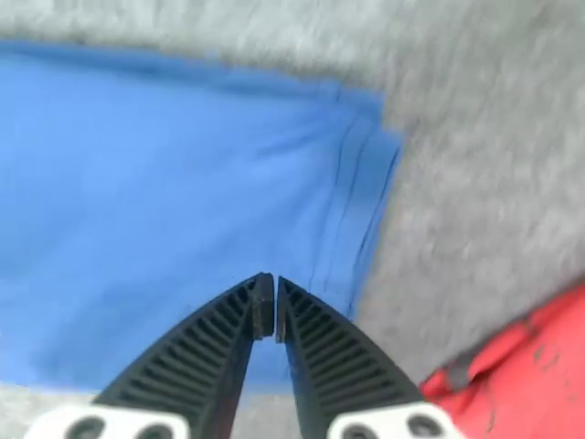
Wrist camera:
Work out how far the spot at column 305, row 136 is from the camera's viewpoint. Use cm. 17.9
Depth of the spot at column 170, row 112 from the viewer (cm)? 17.6
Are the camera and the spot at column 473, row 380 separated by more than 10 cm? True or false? true
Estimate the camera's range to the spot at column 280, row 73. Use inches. 6.7
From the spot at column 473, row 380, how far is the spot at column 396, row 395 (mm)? 153
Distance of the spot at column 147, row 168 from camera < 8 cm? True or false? false
